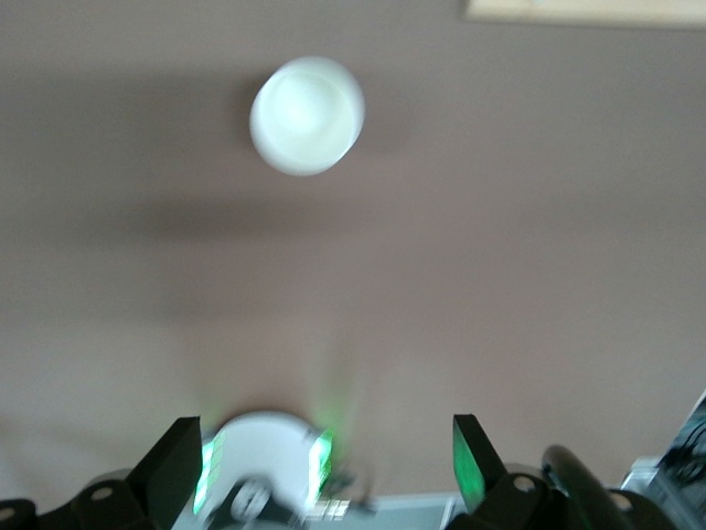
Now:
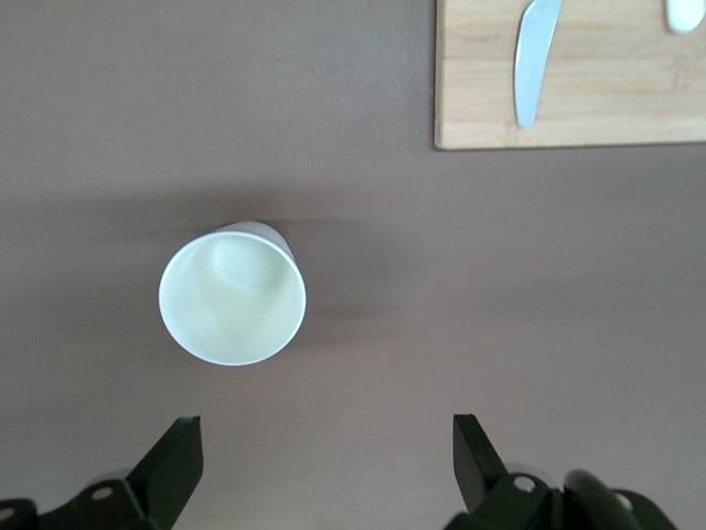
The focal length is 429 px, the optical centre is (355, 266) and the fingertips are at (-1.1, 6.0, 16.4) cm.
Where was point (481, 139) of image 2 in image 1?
[504, 5]
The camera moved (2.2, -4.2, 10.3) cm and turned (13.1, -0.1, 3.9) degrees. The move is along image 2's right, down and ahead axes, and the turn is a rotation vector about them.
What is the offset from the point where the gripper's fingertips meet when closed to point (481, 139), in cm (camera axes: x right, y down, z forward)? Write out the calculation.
In image 1: (504, 5)
Lens distortion: small, but the point shifts too little to triangulate reliably
Depth by eye ≈ 28.1 cm
Right of the camera = (x - centre x) * depth / focal length = (481 - 355) * 28.1 / 429 = 8.3 cm
Down from the camera = (y - centre y) * depth / focal length = (139 - 266) * 28.1 / 429 = -8.3 cm
From the fingertips = (right, down, depth) - fingertips = (8.3, -8.3, 28.1) - (-1.1, 6.0, 16.4) = (9.4, -14.3, 11.7) cm
Is that point where the fingertips would close? no
